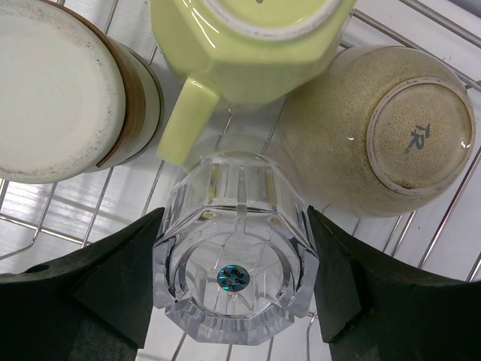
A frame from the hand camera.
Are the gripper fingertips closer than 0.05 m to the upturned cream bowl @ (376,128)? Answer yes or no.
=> No
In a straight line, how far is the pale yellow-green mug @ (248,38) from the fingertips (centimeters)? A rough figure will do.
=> 9 cm
